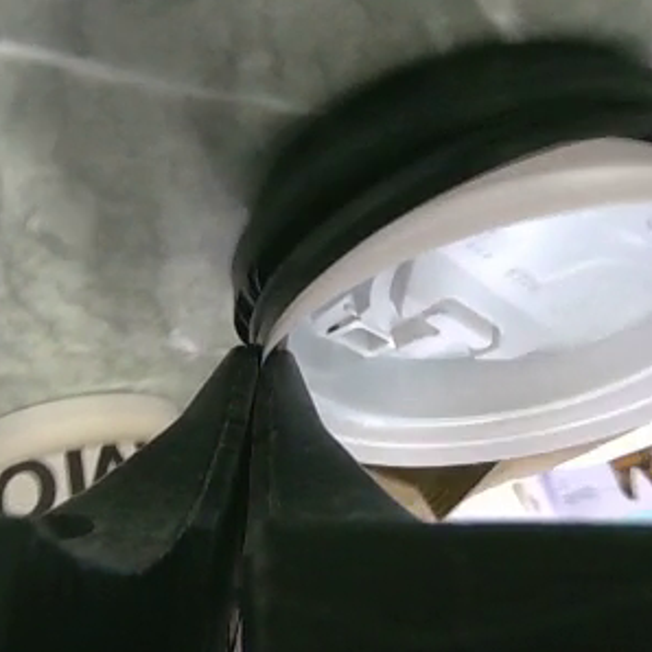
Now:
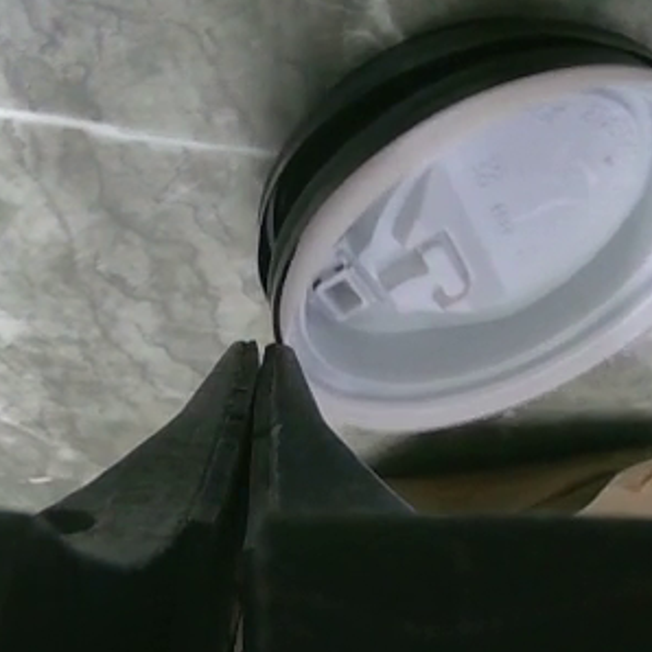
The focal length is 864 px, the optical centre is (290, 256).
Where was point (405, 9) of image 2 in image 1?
out of view
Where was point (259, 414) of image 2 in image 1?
on the gripper
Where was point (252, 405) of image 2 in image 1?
on the gripper
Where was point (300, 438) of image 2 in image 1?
on the gripper
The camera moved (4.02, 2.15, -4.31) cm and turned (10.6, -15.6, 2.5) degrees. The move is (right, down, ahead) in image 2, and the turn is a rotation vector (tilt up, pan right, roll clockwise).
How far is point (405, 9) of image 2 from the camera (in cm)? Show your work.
Same point in image 1: out of view, so can't triangulate
Estimated depth ≈ 15.1 cm
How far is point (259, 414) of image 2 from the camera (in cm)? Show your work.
Same point in image 1: it moves with the camera, so can't triangulate
Estimated depth ≈ 10.9 cm
